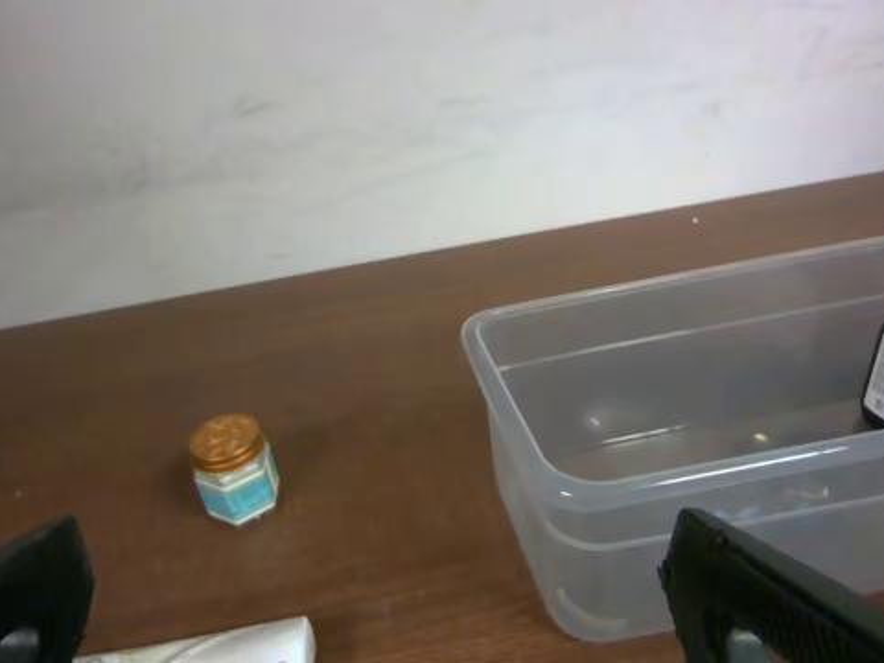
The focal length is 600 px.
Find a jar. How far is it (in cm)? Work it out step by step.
Location: (236, 476)
Opposite edges: (217, 419), (251, 520)
Apparent size = √((251 - 217)² + (520 - 419)²) = 107 px
True size ≈ 5.9 cm
Distance from the camera = focal length · true size / apparent size = 600 · 5.9 / 107 = 33.1 cm
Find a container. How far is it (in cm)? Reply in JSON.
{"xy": [673, 383], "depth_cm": 33.3}
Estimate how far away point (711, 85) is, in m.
0.581
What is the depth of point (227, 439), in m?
0.321
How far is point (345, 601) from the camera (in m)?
0.283
